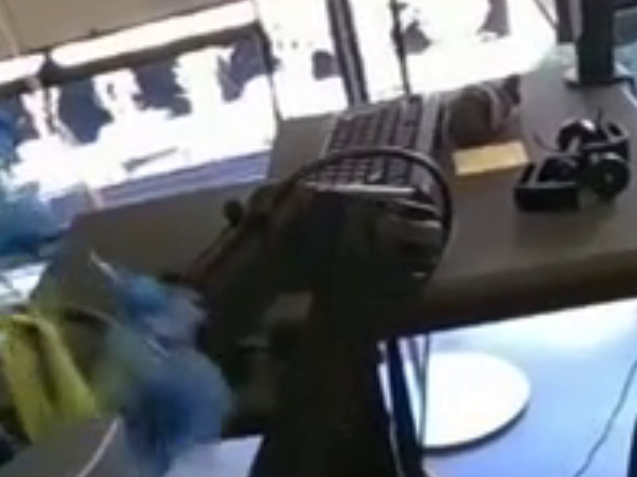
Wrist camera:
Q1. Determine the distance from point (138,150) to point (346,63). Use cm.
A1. 73.0 cm.

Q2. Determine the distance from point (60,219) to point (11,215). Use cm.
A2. 15.9 cm.

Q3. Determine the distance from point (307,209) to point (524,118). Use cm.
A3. 71.3 cm.

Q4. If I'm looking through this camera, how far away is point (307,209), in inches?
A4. 25.0 in.

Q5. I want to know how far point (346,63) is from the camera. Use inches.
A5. 135.8 in.

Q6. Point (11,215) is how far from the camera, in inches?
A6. 134.8 in.

